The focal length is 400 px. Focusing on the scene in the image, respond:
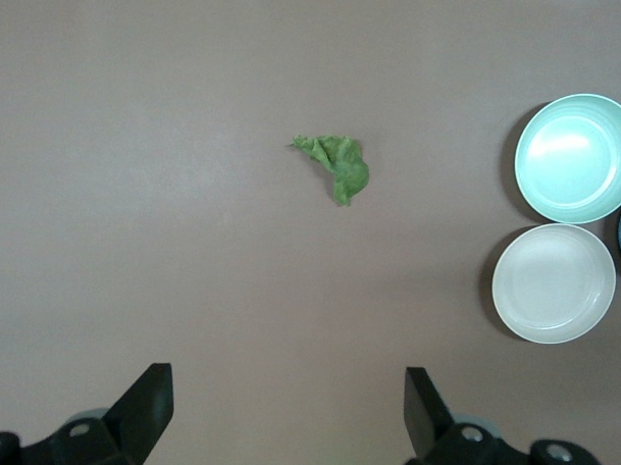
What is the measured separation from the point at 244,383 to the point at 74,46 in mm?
610

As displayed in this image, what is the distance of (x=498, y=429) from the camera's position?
2.226 ft

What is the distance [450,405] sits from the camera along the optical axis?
2.215 ft

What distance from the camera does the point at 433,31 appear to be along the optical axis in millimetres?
609

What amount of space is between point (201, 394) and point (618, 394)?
72.0 cm

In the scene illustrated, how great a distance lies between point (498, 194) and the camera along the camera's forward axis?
0.635m

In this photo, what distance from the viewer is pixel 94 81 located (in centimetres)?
62.4

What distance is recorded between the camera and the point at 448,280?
0.652m

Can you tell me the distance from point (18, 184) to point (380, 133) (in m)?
0.592

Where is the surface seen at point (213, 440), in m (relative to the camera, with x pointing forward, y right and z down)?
(0.689, -0.171, 0.366)

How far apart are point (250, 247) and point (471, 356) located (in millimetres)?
418

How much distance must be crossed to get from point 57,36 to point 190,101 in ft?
0.745

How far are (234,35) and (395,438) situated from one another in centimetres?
72.3

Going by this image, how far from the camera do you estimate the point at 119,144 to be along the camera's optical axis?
24.99 inches

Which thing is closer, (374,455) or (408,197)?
(408,197)

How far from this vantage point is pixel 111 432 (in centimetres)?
11.1

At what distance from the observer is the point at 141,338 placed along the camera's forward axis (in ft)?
2.200

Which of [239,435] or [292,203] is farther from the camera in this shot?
[239,435]

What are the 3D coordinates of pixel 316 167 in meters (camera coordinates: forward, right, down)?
(0.634, 0.010, -0.103)

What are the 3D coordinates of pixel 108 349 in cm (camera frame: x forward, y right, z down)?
(67.4, -34.6, 20.0)

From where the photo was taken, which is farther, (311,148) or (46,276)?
(46,276)
